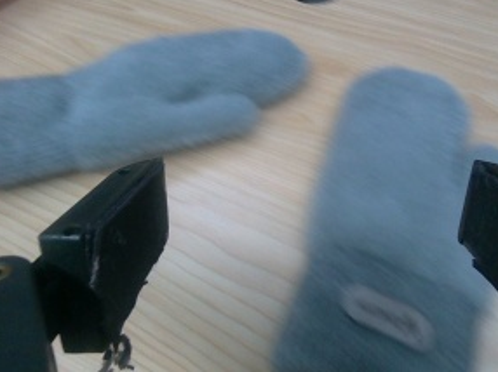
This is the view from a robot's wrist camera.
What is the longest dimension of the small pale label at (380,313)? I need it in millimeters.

Around 41 mm long.

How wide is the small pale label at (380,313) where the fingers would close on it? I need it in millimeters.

Something like 15 mm.

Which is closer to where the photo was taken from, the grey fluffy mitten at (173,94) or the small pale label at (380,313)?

The small pale label sits closer.

